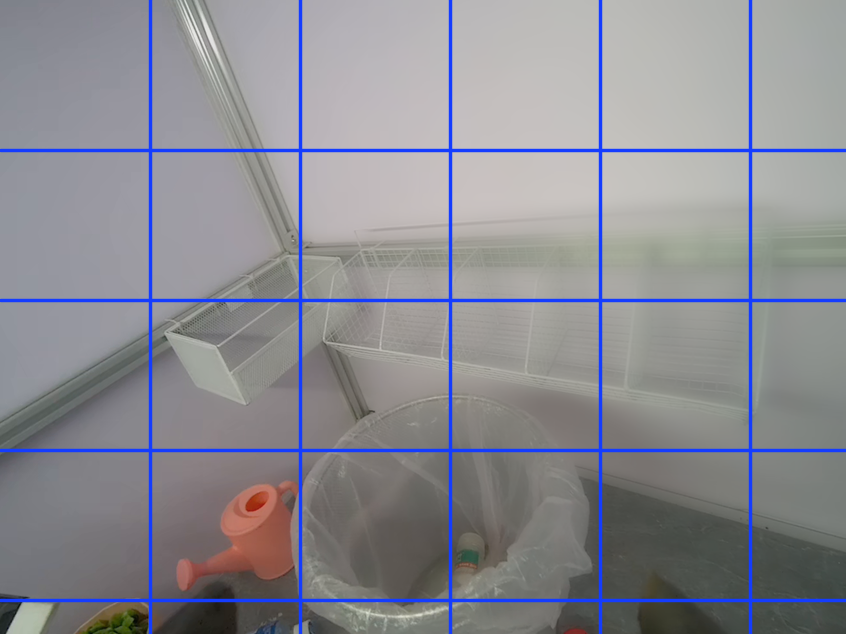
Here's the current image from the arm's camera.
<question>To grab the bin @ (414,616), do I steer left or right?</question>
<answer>Left, judging by the image.</answer>
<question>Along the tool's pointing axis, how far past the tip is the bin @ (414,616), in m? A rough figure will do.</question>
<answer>About 0.16 m, forward only.</answer>
